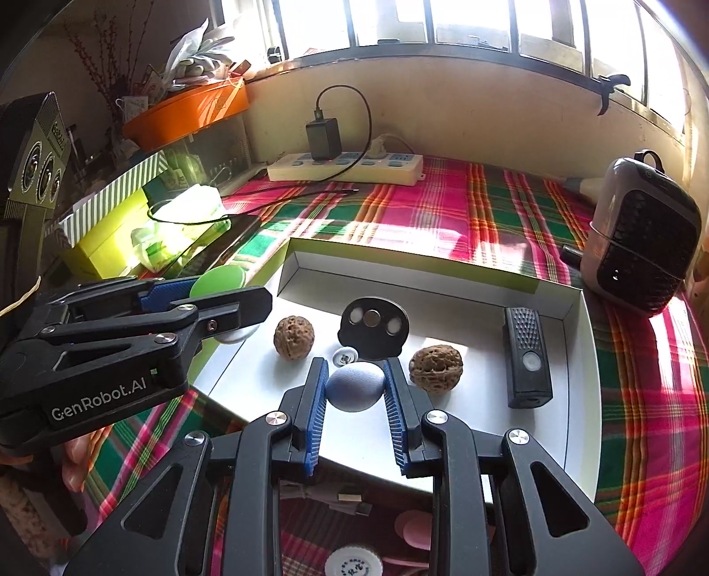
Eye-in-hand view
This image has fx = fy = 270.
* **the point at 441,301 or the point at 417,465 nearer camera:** the point at 417,465
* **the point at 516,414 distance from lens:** 0.132 meters
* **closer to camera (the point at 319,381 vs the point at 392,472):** the point at 319,381
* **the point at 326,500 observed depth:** 0.109 meters
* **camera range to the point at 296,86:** 0.400 meters
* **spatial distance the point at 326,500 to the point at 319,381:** 0.070 meters
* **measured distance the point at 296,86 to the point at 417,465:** 0.577 meters
